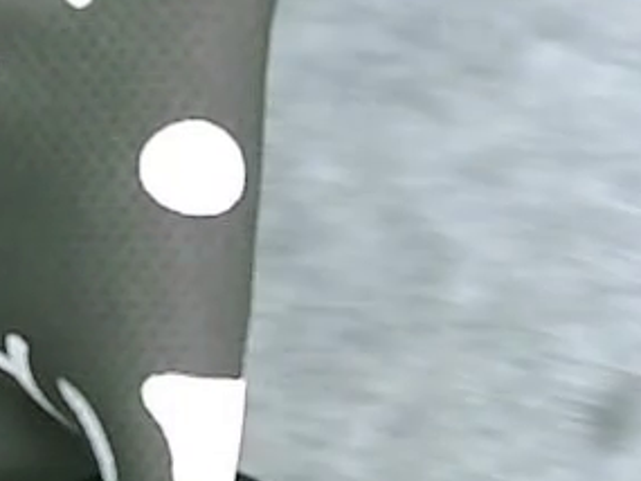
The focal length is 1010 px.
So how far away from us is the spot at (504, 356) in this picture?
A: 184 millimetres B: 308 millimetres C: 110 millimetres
A

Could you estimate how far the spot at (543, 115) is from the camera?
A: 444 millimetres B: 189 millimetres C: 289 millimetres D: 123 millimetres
B

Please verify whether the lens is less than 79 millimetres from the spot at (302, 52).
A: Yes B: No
B

